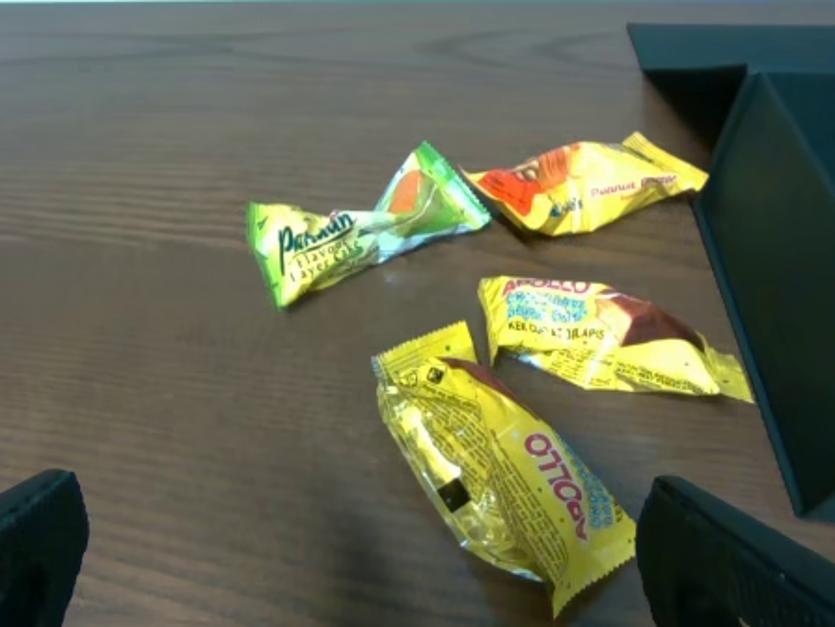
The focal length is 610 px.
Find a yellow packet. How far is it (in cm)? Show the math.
Pixel: (532, 514)
Edges: (391, 350), (590, 583)
Apparent size = √((590 − 391)² + (583 − 350)²) = 306 px
Actual size ≈ 10.5 cm
Distance from the camera = focal length × actual size ÷ apparent size = 610 × 10.5 ÷ 306 = 20.9 cm
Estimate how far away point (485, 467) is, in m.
0.211
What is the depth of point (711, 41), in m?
0.465
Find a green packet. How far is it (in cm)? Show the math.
Pixel: (312, 247)
Edges: (257, 259), (458, 179)
Apparent size = √((458 − 257)² + (259 − 179)²) = 216 px
Actual size ≈ 11.2 cm
Distance from the camera = focal length × actual size ÷ apparent size = 610 × 11.2 ÷ 216 = 31.6 cm
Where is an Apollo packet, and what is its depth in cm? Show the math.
Pixel: (582, 185)
Edges: (578, 142), (600, 225)
Apparent size = √((600 − 578)² + (225 − 142)²) = 86 px
Actual size ≈ 4.5 cm
Distance from the camera = focal length × actual size ÷ apparent size = 610 × 4.5 ÷ 86 = 31.9 cm
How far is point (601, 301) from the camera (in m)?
0.262
